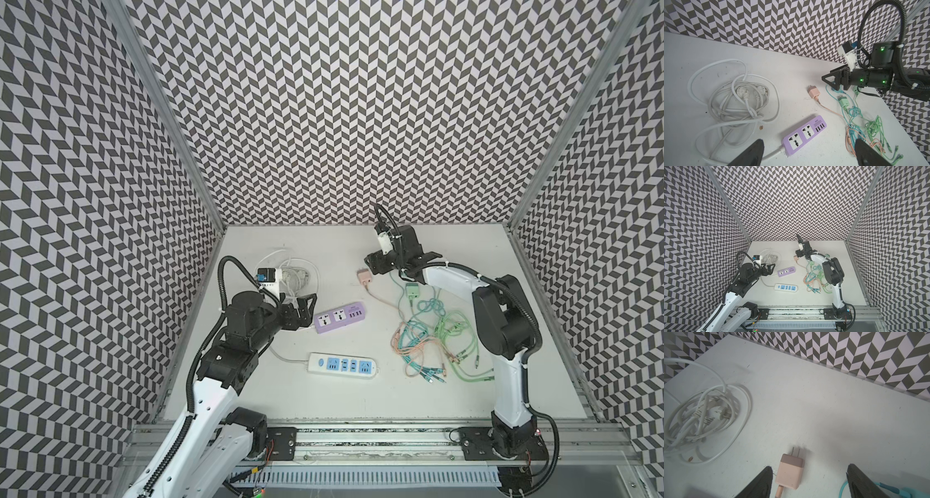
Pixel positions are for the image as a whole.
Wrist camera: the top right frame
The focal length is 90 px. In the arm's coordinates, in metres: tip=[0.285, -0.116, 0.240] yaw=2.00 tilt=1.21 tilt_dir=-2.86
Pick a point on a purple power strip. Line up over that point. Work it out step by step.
Purple power strip: at (805, 135)
Going straight down, the gripper lands at: (777, 165)
Error right in the picture: about 0.069 m
Error up in the picture: about 0.072 m
Picture right, in the arm's axes = (cos(yaw), sin(yaw)) = (cos(2.00), sin(2.00)) = (-0.416, 0.909)
Picture up, in the arm's axes = (-sin(yaw), cos(yaw)) = (-0.909, -0.416)
Move = error right * picture right + error up * picture up = 0.069 * (-0.416, 0.909) + 0.072 * (-0.909, -0.416) = (-0.094, 0.033) m
New position = tip + move = (0.285, -0.116) + (-0.094, 0.033) = (0.191, -0.083) m
Distance to move = sqrt((-0.094)^2 + 0.033^2) = 0.100 m
Already lined up (within 0.02 m)? 0.100 >= 0.02, so no
